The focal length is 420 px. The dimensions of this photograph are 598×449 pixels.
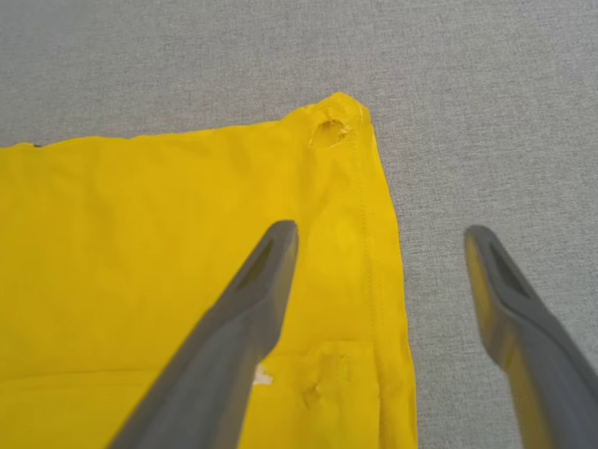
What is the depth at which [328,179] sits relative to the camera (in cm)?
22.5

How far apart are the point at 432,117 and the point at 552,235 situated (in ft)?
0.30

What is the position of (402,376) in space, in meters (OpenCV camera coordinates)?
(0.048, 0.070, 0.196)

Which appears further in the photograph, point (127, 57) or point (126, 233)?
point (127, 57)

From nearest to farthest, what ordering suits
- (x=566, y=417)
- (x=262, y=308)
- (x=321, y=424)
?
1. (x=566, y=417)
2. (x=262, y=308)
3. (x=321, y=424)

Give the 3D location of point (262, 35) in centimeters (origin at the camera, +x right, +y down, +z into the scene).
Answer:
(-2.4, -12.5, 27.8)

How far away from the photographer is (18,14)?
334mm

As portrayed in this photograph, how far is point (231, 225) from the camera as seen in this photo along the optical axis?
0.771 ft

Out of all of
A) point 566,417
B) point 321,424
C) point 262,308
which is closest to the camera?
point 566,417

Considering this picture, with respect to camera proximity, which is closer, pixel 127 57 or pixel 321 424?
pixel 321 424

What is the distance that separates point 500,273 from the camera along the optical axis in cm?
8.7

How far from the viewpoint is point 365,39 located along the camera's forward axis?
261 millimetres

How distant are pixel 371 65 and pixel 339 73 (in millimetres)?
20

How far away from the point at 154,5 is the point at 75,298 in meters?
0.21

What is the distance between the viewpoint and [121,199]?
25.1 centimetres

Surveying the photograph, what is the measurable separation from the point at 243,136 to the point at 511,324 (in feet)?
0.65

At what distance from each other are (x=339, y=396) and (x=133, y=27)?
0.905 feet

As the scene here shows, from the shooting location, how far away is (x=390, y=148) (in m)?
0.23

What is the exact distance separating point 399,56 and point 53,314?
0.790ft

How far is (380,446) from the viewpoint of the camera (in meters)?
0.18

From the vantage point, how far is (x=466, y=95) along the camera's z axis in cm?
23.4

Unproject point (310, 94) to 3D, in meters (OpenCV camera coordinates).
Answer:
(0.007, -0.079, 0.254)
